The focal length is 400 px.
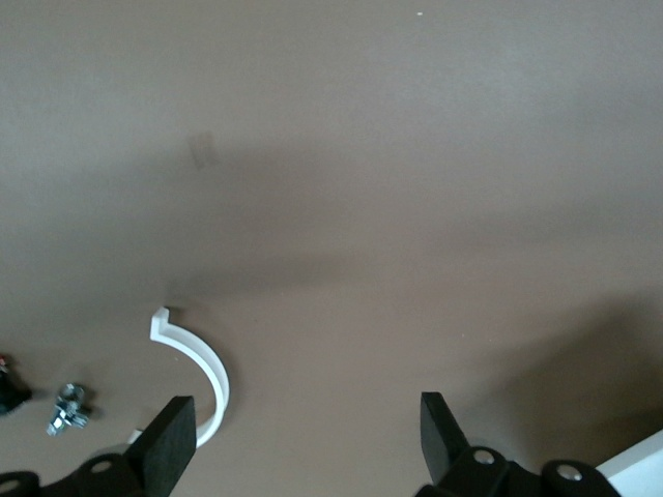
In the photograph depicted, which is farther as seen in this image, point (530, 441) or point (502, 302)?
point (530, 441)

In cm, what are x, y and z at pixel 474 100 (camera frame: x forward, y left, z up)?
(34.5, -12.1, 13.1)

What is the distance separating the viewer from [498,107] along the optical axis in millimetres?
347

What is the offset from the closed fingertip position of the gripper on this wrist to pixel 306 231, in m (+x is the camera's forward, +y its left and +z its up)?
(0.219, 0.017, 0.083)

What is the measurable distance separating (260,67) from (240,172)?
90 mm

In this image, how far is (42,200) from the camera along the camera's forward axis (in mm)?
373

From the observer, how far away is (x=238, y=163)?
0.362m

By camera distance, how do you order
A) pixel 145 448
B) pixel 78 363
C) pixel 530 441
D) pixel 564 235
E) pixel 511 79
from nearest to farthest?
pixel 145 448
pixel 511 79
pixel 564 235
pixel 78 363
pixel 530 441

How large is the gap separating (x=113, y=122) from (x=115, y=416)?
325 mm

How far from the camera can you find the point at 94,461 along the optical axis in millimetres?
106

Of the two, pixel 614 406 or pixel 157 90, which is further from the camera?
pixel 614 406

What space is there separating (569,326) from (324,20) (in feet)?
1.246

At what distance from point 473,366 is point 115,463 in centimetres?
39.4

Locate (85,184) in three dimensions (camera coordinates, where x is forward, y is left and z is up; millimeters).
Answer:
(368, 230, 63)

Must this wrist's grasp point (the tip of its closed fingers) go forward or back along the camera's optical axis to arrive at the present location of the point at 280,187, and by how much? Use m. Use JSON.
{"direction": "forward", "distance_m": 0.205}

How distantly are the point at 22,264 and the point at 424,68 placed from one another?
42.3 centimetres

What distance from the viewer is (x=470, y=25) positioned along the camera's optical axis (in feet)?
1.071

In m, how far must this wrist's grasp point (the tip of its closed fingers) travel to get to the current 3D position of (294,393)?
0.299

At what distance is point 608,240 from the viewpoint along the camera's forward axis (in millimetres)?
386

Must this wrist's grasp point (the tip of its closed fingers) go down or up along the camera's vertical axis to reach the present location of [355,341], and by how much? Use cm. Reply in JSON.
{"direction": "down", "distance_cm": 3.1}

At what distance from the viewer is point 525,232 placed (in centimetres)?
38.4

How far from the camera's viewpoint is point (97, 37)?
328 millimetres

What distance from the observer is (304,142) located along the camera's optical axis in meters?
0.357

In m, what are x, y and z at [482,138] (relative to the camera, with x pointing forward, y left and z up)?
(0.356, -0.131, 0.102)

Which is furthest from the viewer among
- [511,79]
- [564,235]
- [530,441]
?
[530,441]

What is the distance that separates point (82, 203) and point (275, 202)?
0.181 metres

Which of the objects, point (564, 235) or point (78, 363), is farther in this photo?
point (78, 363)
